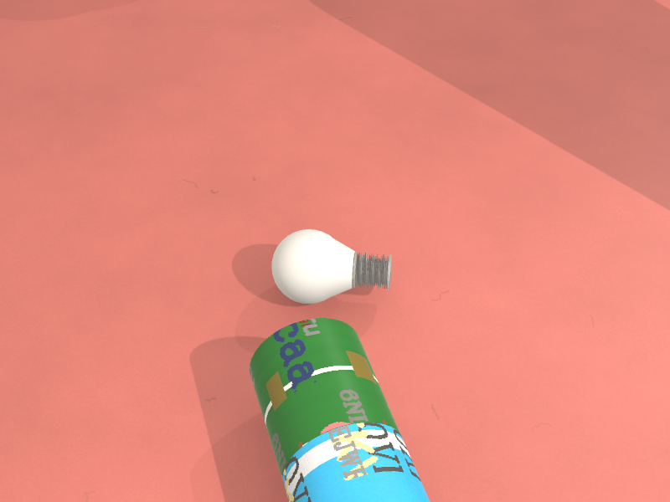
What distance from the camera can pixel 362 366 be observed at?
0.242 m

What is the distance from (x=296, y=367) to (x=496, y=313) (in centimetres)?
8.4

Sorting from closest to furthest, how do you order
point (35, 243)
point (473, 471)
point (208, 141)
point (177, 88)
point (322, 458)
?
1. point (322, 458)
2. point (473, 471)
3. point (35, 243)
4. point (208, 141)
5. point (177, 88)

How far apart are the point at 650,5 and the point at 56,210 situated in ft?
0.957

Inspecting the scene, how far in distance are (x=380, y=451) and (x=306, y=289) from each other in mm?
76

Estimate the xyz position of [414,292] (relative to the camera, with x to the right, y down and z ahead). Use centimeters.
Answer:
(2.7, 1.4, 30.0)

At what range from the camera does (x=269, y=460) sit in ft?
0.834

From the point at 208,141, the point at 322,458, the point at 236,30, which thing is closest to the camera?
the point at 322,458

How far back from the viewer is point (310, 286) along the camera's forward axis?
11.09 inches

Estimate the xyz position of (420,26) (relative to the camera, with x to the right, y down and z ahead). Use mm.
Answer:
(40, -105, 421)

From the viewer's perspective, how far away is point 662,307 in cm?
29.4

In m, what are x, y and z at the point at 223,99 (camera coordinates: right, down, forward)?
(-0.047, -0.064, 0.381)

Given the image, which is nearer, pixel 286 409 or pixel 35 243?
pixel 286 409

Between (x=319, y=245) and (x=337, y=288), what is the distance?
15mm

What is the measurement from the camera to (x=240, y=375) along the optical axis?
10.87 inches

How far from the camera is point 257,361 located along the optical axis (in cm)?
24.9

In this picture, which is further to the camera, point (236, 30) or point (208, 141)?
point (236, 30)

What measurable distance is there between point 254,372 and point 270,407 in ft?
0.050

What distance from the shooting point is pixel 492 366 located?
0.910 ft

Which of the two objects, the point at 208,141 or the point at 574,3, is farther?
the point at 574,3

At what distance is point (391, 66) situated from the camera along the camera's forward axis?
1.304 feet

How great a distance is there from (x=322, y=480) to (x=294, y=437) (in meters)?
0.016

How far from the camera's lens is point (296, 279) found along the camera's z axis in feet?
0.923
